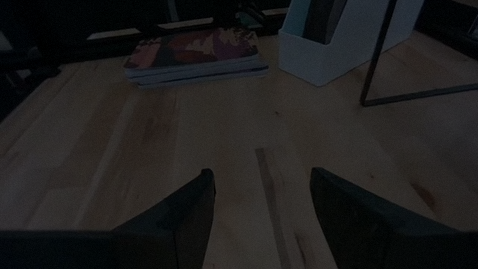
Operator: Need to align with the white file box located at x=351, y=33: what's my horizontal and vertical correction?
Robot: 0.143 meters right, 0.070 meters up
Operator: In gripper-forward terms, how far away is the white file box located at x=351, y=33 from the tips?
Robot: roughly 0.269 meters
